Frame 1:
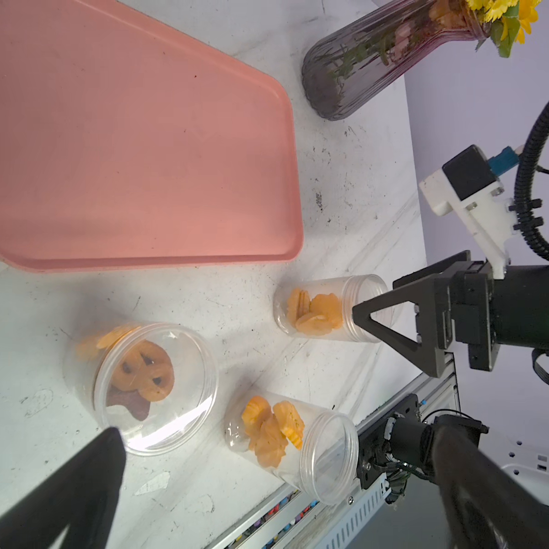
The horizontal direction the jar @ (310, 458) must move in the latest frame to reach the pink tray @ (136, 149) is left.
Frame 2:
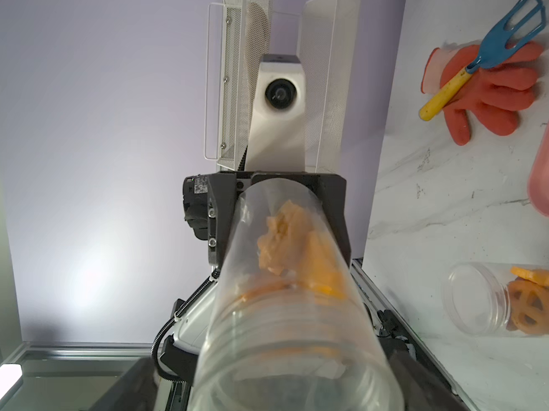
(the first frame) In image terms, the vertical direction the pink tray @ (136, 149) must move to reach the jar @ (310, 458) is down.
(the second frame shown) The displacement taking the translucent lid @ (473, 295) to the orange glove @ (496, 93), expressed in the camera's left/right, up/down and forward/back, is 10.3cm to the right, 21.6cm up and 10.1cm forward.
